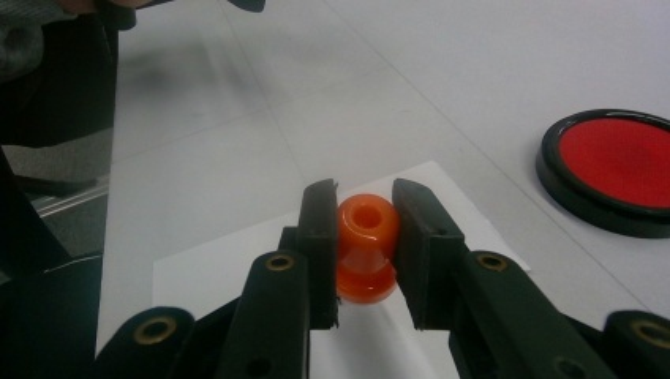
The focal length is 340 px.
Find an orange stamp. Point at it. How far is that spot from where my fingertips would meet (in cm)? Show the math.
Where the fingertips would meet: pixel (361, 209), depth: about 11.2 cm
Orange stamp: pixel (365, 245), depth: about 8.0 cm
Forward = object depth - fingertip depth = 8.0 - 11.2 = -3.2 cm
Right of the fingertips: about -0.2 cm
Down from the fingertips: about 0.7 cm
Total distance = sqrt(forward^2 + right^2 + down^2) = sqrt((-3.2)^2 + (-0.2)^2 + 0.7^2) = 3.3 cm
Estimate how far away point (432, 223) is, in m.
0.071
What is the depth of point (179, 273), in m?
0.158
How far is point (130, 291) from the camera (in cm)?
15.6
